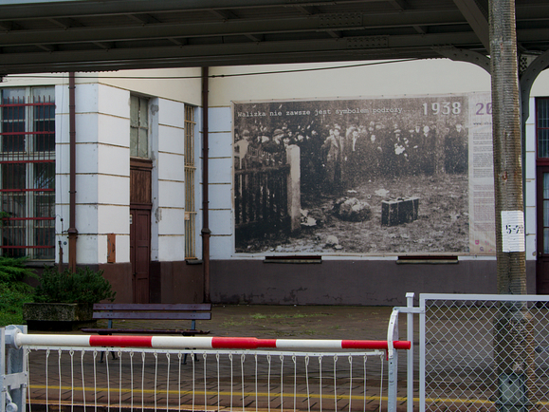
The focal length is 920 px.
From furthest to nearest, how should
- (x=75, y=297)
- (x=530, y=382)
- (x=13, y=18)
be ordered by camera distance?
1. (x=75, y=297)
2. (x=13, y=18)
3. (x=530, y=382)

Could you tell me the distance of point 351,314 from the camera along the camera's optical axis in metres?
18.5

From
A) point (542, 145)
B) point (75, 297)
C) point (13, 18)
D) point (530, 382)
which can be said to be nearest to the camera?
point (530, 382)

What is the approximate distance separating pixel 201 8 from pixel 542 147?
1174 cm

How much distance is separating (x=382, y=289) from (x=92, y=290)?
737 centimetres

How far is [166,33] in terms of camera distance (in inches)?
453

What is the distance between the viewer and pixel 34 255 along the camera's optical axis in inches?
700

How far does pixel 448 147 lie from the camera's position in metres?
20.1

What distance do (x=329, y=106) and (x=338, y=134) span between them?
0.65 metres

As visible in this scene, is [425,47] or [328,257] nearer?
[425,47]

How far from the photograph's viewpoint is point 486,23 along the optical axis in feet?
33.0

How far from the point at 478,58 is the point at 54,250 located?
9737mm

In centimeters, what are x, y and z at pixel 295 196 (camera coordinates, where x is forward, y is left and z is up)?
(2094, -47, 20)

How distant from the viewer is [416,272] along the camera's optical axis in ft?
66.3

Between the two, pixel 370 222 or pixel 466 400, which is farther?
pixel 370 222

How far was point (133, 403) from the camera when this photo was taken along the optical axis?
843cm

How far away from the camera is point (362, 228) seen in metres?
20.5

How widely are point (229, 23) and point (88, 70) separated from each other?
9.64 ft

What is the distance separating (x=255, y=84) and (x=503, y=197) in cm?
1442

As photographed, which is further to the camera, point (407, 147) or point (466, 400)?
point (407, 147)

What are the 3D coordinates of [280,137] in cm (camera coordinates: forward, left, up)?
(2104, -13, 156)

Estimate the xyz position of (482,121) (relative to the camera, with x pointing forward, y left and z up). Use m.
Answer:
(19.98, -4.43, 1.81)

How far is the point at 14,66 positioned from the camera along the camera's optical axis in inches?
509
